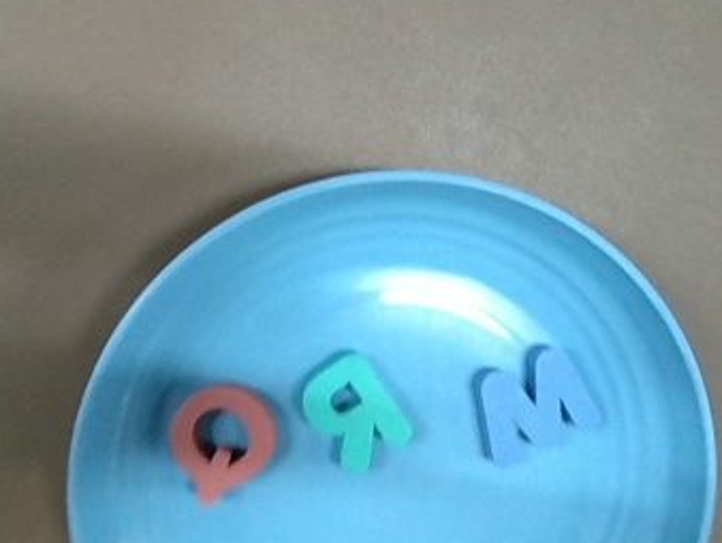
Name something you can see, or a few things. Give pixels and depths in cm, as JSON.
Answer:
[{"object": "blue plate", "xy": [396, 278], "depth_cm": 25.8}]

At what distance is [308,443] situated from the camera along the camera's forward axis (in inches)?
10.33

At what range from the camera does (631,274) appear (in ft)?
0.802

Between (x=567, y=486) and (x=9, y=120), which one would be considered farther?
(x=567, y=486)

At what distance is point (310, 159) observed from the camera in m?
0.258

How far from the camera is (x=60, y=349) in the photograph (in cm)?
25.9

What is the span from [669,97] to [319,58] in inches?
4.45

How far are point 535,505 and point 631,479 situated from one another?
0.032 m

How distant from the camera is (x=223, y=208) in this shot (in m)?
0.258

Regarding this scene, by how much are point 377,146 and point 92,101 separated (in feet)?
0.287

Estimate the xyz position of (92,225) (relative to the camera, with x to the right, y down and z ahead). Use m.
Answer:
(-0.083, -0.014, 0.255)

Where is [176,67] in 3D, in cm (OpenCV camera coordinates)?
(-5.6, -6.2, 25.1)

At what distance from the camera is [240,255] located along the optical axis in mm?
244

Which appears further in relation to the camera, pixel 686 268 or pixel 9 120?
pixel 686 268

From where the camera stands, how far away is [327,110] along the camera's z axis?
25.7 cm

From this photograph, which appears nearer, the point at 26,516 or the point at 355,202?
the point at 355,202

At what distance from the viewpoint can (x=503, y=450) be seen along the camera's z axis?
26.2cm

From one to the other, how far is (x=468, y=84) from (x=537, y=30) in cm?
2.7
